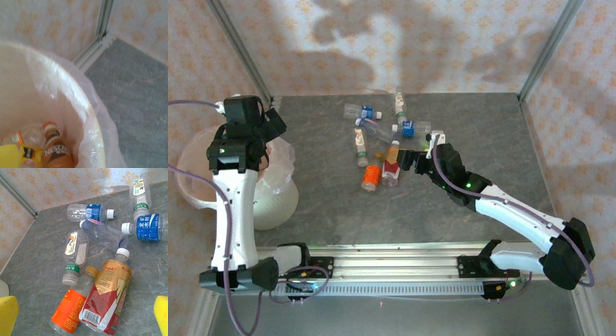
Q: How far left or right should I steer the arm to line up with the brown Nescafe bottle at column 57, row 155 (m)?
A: 0.054 m to the left
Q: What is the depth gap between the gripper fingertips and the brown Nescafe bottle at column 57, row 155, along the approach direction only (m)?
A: 0.098 m
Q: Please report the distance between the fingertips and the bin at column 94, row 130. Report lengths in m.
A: 0.056 m
